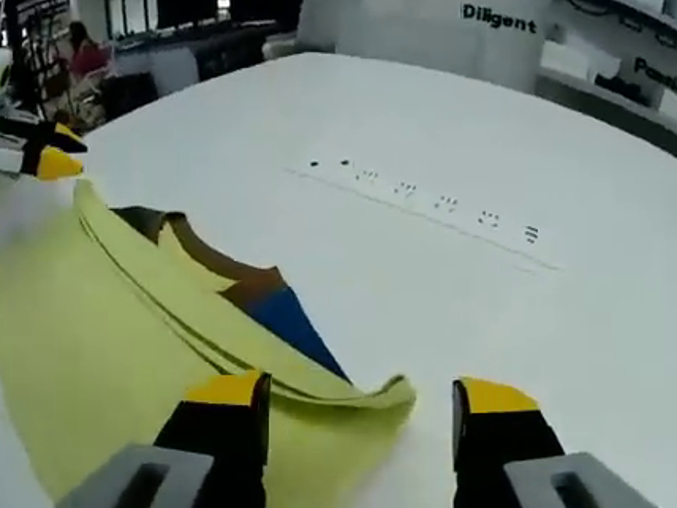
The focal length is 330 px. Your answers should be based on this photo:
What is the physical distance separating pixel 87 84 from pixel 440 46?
10.825 ft

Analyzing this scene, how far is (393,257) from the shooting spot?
248 mm

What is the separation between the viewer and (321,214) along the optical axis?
286 millimetres

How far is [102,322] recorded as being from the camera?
0.190 metres

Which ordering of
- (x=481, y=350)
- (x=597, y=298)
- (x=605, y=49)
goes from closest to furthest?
(x=481, y=350), (x=597, y=298), (x=605, y=49)

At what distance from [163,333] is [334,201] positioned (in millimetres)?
184

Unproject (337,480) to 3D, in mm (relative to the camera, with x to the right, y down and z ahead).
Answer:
(-2, 107, 131)

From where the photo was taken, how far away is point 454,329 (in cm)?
19.9

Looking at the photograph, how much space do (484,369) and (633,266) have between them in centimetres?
21.2

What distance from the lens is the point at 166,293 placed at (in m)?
0.206

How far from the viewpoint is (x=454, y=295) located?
22.0 centimetres

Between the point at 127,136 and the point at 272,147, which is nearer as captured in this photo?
the point at 272,147

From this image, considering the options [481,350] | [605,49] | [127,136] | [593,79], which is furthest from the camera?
[605,49]

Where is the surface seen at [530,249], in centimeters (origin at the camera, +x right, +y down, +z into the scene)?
(16.4, -0.1, 25.2)

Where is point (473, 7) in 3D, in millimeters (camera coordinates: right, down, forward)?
(934, -1704, 1714)

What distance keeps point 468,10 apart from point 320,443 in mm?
2565

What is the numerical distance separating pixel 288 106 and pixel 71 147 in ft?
1.115

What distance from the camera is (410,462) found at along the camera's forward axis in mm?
141

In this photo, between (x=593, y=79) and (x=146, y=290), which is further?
(x=593, y=79)

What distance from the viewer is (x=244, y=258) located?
0.806 ft

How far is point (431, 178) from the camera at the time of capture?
1.087ft

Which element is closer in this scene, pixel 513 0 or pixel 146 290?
pixel 146 290

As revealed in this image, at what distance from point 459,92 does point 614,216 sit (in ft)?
1.384
